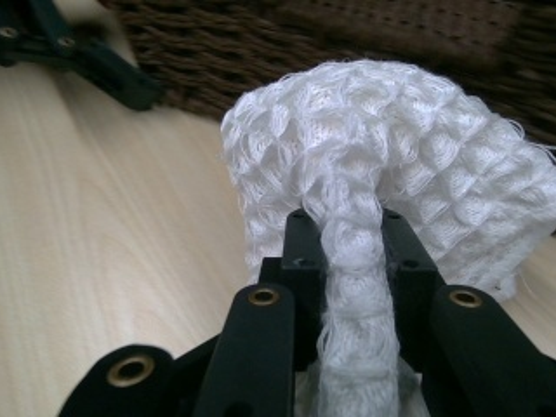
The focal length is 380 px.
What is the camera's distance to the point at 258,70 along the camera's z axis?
172 mm

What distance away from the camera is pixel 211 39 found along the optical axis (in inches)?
6.70

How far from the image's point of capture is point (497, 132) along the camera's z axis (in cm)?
10.6

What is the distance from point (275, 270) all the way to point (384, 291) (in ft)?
0.08

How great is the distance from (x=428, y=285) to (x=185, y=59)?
0.16 m

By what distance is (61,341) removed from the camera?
0.16 meters

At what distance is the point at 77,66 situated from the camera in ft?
0.64

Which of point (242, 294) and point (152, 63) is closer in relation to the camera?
point (242, 294)

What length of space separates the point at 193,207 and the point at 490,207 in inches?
5.16

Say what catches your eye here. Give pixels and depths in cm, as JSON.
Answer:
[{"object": "white waffle-weave cloth", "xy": [390, 138], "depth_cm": 9.8}]

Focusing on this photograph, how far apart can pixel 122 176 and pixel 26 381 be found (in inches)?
3.87

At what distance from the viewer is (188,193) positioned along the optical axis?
19.2 cm

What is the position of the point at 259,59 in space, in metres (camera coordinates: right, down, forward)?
(-0.008, -0.065, 0.167)

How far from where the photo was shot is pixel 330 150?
0.09 metres

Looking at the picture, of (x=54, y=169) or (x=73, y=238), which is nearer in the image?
(x=73, y=238)

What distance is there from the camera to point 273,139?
10.8cm

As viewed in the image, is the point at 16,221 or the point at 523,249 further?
the point at 16,221

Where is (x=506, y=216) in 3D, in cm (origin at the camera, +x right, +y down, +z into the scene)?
(6.7, 0.2, 10.6)
